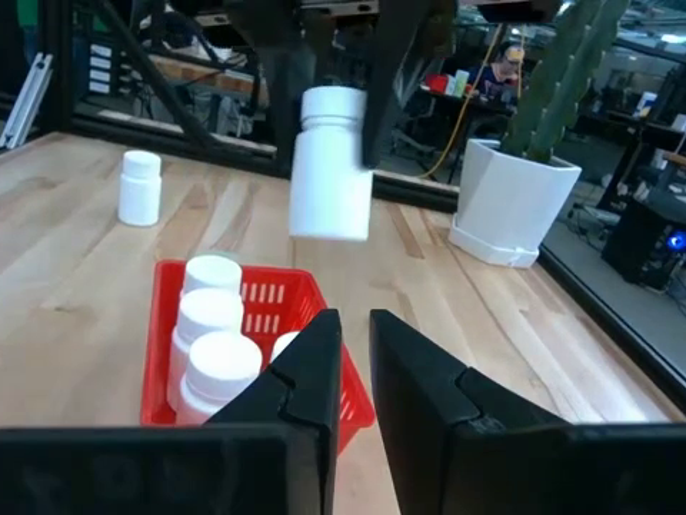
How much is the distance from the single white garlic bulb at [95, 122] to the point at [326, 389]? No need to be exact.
single white garlic bulb not found
